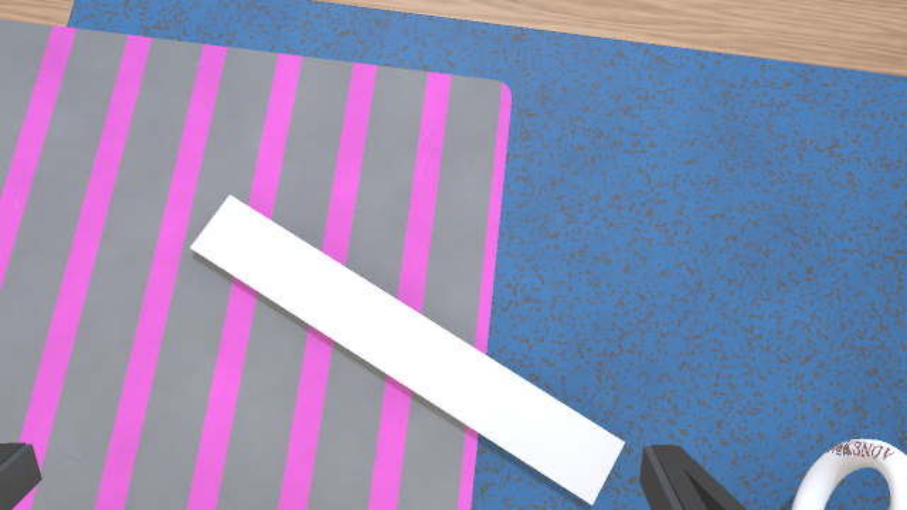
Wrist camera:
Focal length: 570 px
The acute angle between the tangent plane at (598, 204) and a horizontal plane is 0°.
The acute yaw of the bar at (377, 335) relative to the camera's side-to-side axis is 32°.
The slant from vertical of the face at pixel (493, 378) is 90°.
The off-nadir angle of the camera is 13°.
